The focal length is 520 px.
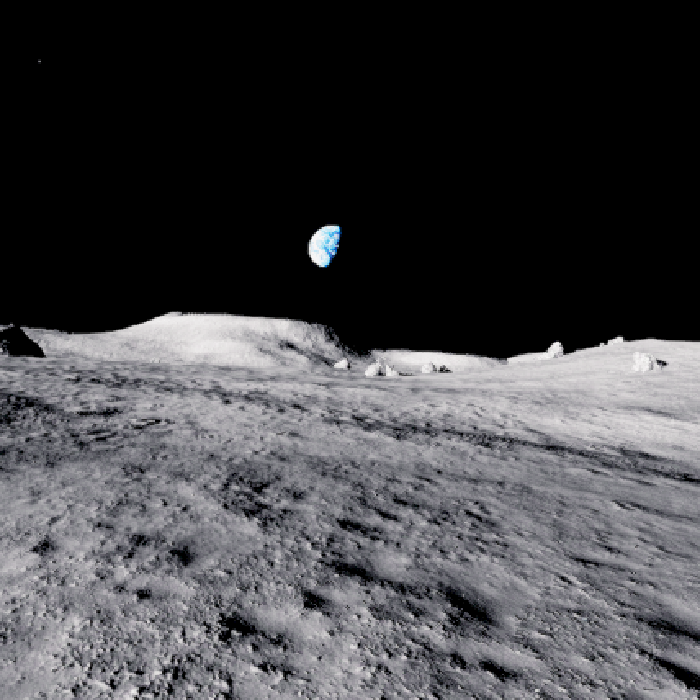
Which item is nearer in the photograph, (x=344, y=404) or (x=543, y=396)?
(x=344, y=404)

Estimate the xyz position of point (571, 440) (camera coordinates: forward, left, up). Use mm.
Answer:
(25383, -10944, -4486)

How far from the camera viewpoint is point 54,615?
5.98 metres

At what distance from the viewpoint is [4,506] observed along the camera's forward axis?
966 cm

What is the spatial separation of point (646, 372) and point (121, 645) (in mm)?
63458

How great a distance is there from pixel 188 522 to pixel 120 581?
2481 mm

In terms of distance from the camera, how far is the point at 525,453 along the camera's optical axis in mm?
20384

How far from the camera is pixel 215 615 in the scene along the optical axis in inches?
243

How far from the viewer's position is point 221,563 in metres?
7.68

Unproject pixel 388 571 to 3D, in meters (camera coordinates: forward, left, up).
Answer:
(7.74, -0.58, -3.21)

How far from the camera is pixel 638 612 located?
686cm

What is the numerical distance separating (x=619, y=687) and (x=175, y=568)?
18.0 feet

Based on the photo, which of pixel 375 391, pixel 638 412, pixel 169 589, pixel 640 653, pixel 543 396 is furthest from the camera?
pixel 375 391

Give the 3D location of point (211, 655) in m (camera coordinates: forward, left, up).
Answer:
(5.38, 1.33, -2.99)

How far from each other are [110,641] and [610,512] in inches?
421

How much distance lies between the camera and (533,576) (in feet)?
25.9

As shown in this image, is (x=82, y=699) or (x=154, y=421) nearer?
(x=82, y=699)

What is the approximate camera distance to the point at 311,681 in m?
5.03

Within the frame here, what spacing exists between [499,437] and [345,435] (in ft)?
26.4

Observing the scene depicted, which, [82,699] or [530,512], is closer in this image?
[82,699]

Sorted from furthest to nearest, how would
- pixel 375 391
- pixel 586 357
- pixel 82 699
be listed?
pixel 586 357
pixel 375 391
pixel 82 699

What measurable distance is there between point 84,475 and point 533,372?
2643 inches

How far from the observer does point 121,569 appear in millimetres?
7262
